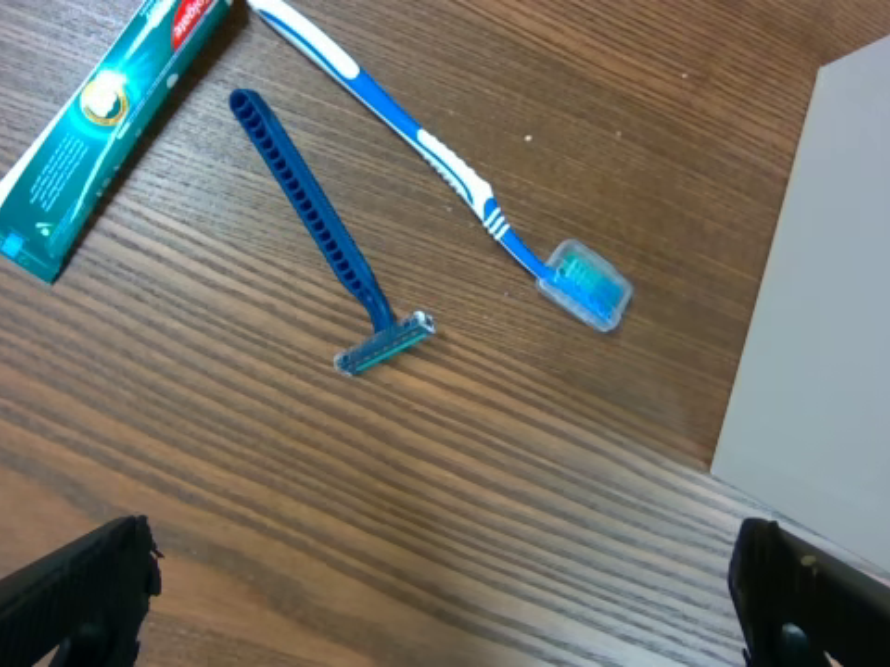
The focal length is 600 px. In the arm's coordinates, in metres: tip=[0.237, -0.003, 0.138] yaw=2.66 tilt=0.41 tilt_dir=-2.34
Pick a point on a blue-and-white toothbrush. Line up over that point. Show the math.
Blue-and-white toothbrush: pixel (579, 278)
Going straight down, the gripper lands at: (399, 393)
Error right in the picture ≈ 0.071 m
Error up in the picture ≈ 0.047 m
Picture right, in the arm's axes = (cos(yaw), sin(yaw)) = (cos(2.66), sin(2.66)) = (-0.886, 0.463)
Picture up, in the arm's axes = (-sin(yaw), cos(yaw)) = (-0.463, -0.886)
Move = error right × picture right + error up × picture up = 0.071 × (-0.886, 0.463) + 0.047 × (-0.463, -0.886) = (-0.085, -0.009) m
New position = tip + move = (0.237, -0.003) + (-0.085, -0.009) = (0.152, -0.012) m
Length of the move = √((-0.085)² + (-0.009)²) = 0.085 m
Already lined up (within 0.02 m)? 0.085 ≥ 0.02, so no
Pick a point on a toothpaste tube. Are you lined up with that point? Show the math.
Toothpaste tube: pixel (30, 213)
Going straight down, the gripper lands at: (399, 393)
Error right in the picture ≈ -0.133 m
Error up in the picture ≈ 0.068 m
Picture right, in the arm's axes = (cos(yaw), sin(yaw)) = (cos(2.66), sin(2.66)) = (-0.886, 0.463)
Picture up, in the arm's axes = (-sin(yaw), cos(yaw)) = (-0.463, -0.886)
Move = error right × picture right + error up × picture up = -0.133 × (-0.886, 0.463) + 0.068 × (-0.463, -0.886) = (0.086, -0.122) m
New position = tip + move = (0.237, -0.003) + (0.086, -0.122) = (0.323, -0.125) m
Length of the move = √(0.086² + (-0.122)²) = 0.149 m
Lined up (within 0.02 m)? 0.149 ≥ 0.02, so no
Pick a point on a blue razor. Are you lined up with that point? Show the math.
Blue razor: pixel (397, 334)
Going straight down, the gripper lands at: (399, 393)
Error right in the picture ≈ -0.001 m
Error up in the picture ≈ 0.025 m
Picture right, in the arm's axes = (cos(yaw), sin(yaw)) = (cos(2.66), sin(2.66)) = (-0.886, 0.463)
Picture up, in the arm's axes = (-sin(yaw), cos(yaw)) = (-0.463, -0.886)
Move = error right × picture right + error up × picture up = -0.001 × (-0.886, 0.463) + 0.025 × (-0.463, -0.886) = (-0.011, -0.023) m
New position = tip + move = (0.237, -0.003) + (-0.011, -0.023) = (0.226, -0.026) m
Length of the move = √((-0.011)² + (-0.023)²) = 0.025 m
Lined up (within 0.02 m)? 0.025 ≥ 0.02, so no
